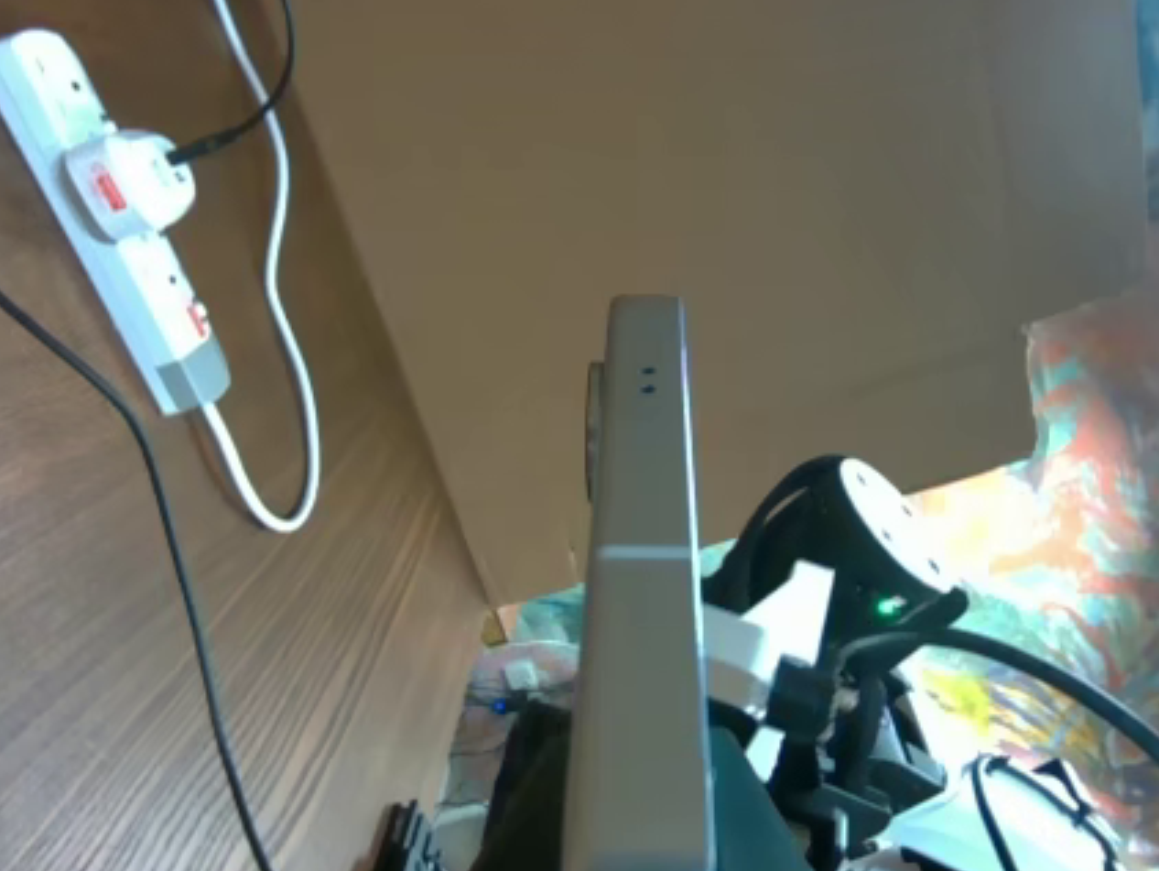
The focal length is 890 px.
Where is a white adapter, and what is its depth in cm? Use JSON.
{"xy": [28, 67], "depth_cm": 43.2}
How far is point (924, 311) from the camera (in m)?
0.932
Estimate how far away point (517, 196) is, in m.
0.881
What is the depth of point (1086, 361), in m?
2.461
